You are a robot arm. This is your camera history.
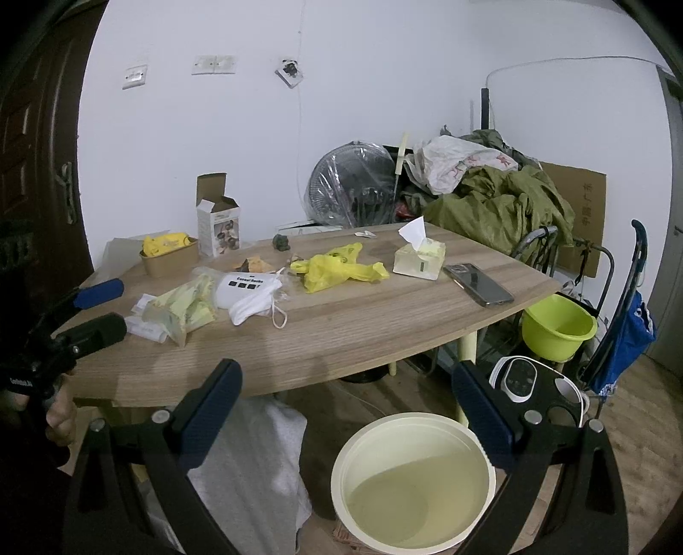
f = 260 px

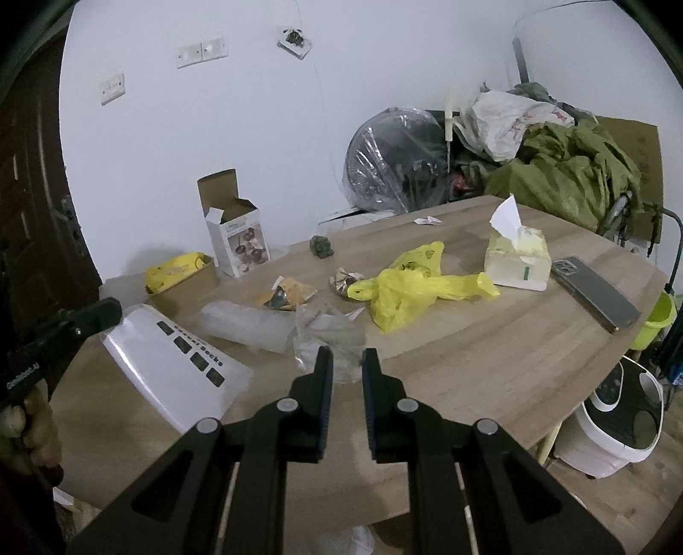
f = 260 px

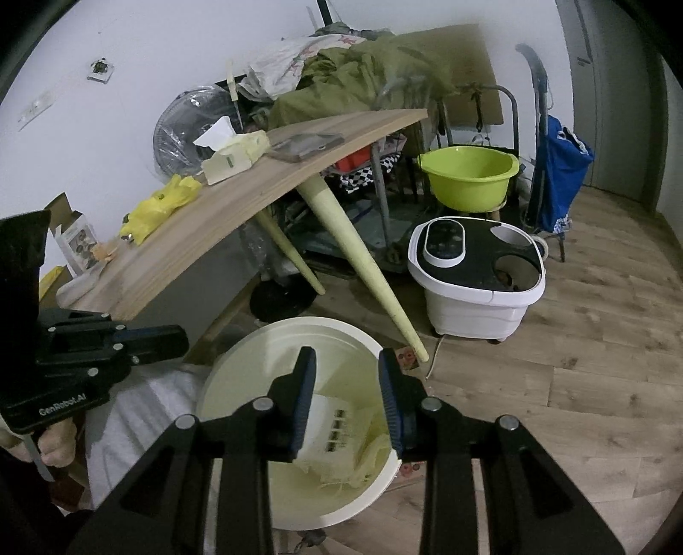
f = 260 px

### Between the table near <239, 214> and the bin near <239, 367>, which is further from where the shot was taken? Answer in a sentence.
The bin is deeper.

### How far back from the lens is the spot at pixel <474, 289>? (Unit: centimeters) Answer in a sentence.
It's 56.7 cm away.

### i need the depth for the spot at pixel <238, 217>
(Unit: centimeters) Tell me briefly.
24.9 cm or so.

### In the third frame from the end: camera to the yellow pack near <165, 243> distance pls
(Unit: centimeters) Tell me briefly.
Approximately 53.8 cm.

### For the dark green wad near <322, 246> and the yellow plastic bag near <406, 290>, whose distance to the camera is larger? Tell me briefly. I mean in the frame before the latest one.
Farther: the dark green wad

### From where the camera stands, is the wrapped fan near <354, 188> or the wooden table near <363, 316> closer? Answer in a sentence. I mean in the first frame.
The wooden table is closest.

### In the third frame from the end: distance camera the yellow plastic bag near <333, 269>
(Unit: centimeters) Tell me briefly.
Somewhere near 45.9 cm.

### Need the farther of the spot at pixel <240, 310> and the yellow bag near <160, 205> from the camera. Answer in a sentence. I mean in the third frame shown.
The spot at pixel <240, 310> is more distant.

